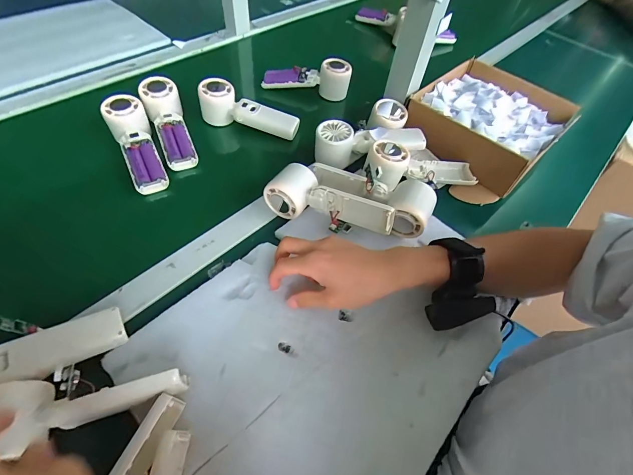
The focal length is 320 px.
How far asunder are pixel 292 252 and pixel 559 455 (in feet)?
0.865

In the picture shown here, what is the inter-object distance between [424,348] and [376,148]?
261 mm

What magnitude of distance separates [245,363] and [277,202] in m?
0.198

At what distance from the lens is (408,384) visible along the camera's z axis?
32.1 cm

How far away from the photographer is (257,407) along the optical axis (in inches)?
11.87

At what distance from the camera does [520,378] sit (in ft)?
0.965

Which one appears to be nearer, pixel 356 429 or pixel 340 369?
pixel 356 429

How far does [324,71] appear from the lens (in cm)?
58.7

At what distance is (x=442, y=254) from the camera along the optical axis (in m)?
0.332

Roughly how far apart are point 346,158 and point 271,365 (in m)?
0.307

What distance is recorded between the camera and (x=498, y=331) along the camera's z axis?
0.367 m

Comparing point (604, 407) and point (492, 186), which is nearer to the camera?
point (604, 407)

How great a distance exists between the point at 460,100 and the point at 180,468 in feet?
1.914

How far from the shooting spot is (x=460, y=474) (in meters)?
0.280

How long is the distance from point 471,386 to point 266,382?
207 millimetres

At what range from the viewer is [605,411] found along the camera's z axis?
0.636 ft

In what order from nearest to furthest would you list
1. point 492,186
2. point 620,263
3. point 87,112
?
point 620,263, point 492,186, point 87,112

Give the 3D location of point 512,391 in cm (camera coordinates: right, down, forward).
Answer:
(17.6, 13.8, 29.1)

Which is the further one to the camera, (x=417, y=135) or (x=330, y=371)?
(x=417, y=135)

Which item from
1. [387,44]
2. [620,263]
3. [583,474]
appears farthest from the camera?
[387,44]

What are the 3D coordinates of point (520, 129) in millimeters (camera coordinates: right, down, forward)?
(312, -166, 496)

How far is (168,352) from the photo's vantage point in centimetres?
31.6

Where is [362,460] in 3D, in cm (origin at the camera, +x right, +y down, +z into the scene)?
(4.1, 19.7, 28.7)
